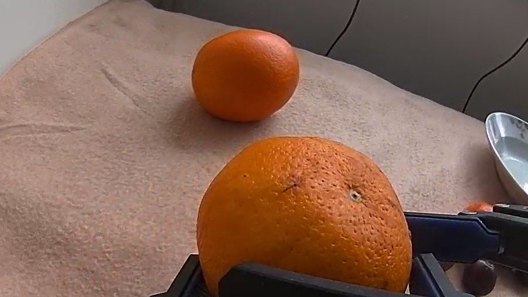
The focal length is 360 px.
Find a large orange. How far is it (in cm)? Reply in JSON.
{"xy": [294, 203], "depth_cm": 8.8}
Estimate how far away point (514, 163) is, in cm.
34.4
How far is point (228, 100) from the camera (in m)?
0.222
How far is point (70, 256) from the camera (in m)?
0.135
